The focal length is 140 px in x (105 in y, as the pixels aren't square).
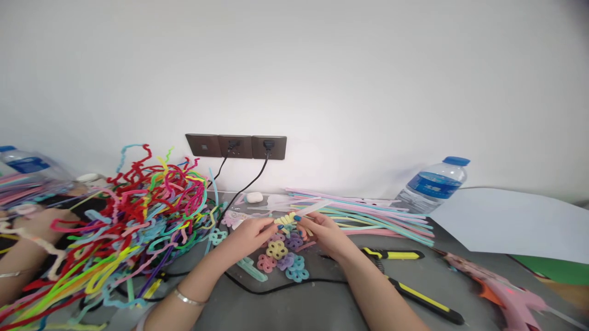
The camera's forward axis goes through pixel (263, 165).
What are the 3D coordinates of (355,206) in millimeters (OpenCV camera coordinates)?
(234, 137, 364)

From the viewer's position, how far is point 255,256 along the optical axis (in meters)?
0.308

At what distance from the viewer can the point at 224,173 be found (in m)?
0.473

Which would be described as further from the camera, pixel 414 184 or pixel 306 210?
pixel 414 184

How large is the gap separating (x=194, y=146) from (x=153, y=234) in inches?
10.43

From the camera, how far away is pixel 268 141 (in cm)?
34.7

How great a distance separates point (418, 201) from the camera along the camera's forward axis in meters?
0.346

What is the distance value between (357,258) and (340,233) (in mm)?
48

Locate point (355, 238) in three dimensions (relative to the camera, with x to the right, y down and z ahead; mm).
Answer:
(213, 222, 332)

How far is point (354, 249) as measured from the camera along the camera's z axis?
233 millimetres

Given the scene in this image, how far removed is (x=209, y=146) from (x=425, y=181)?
512 millimetres

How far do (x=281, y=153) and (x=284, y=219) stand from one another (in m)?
0.199

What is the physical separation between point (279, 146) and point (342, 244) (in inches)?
10.95

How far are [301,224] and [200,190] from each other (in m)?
0.231

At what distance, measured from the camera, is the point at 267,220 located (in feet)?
0.937

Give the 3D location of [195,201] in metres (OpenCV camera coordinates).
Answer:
(-0.152, 0.105, 0.321)

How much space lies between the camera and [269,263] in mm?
283

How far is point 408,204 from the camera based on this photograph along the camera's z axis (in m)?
0.363

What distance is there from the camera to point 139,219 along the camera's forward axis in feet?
0.820
